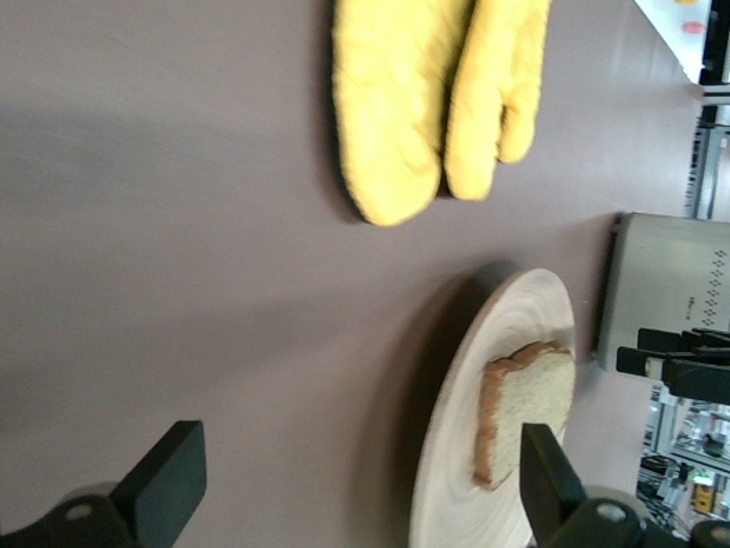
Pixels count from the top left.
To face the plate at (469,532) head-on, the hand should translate 7.4 cm right and 20.6 cm down.
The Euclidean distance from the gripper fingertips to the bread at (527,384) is 31.0 cm.
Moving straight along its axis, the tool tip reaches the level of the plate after 28.0 cm.
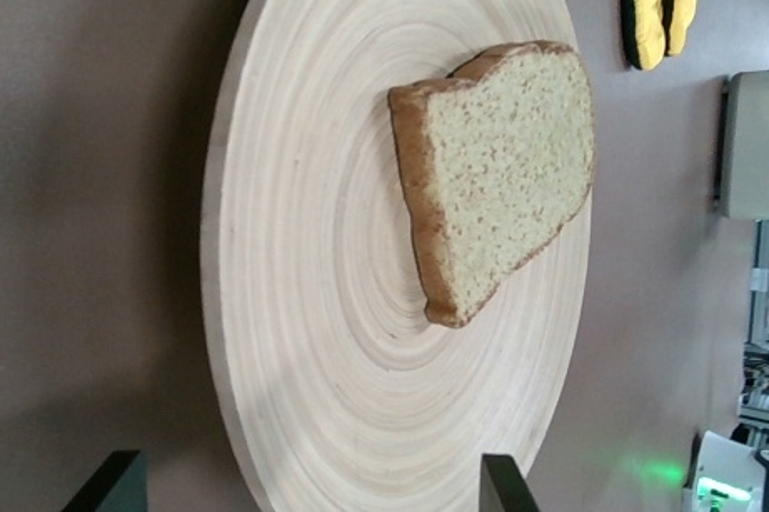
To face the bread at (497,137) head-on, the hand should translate 8.1 cm right and 10.5 cm up.
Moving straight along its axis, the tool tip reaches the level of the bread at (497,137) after 16.3 cm.
